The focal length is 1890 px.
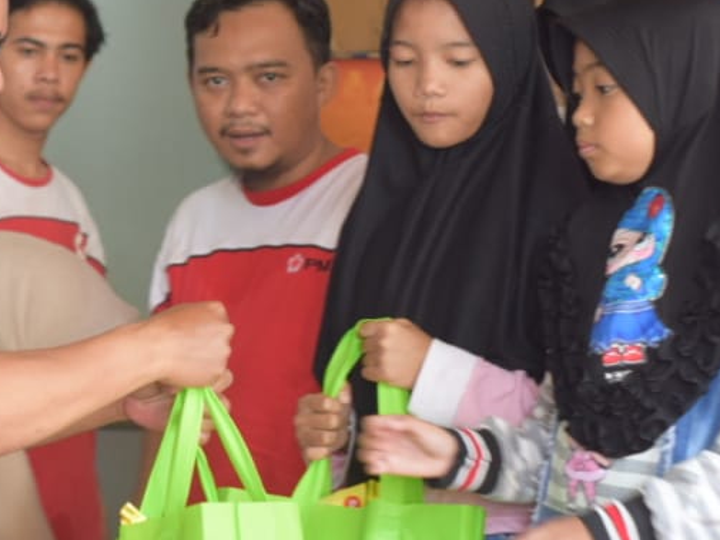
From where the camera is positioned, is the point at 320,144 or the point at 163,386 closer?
the point at 163,386

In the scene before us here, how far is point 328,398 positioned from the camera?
7.42 ft

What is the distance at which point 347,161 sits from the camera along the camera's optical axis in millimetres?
3191

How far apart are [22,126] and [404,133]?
124 cm

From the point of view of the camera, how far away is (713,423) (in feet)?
6.77

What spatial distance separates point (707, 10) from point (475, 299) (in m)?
0.47

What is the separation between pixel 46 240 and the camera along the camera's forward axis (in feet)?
11.3

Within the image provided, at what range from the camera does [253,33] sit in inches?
125

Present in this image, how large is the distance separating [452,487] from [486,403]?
125 millimetres

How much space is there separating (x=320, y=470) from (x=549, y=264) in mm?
361

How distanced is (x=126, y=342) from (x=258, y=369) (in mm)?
1001

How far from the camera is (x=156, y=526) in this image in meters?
2.09

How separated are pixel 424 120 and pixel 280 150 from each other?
693 mm

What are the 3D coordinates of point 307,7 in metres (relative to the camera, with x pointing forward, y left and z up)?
(3.25, 0.09, 0.45)

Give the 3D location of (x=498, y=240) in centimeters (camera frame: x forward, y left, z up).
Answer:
(239, -17, 4)

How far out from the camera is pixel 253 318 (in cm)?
300

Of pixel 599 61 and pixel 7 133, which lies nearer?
pixel 599 61

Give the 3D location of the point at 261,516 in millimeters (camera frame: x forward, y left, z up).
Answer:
(2014, 104, -262)

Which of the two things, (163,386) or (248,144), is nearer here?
(163,386)

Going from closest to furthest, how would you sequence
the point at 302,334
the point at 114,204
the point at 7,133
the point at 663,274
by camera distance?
the point at 663,274 < the point at 302,334 < the point at 7,133 < the point at 114,204

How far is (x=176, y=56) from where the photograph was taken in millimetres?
5968

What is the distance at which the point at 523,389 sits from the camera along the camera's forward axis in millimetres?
2342

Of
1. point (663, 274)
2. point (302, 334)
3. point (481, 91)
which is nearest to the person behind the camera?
point (663, 274)
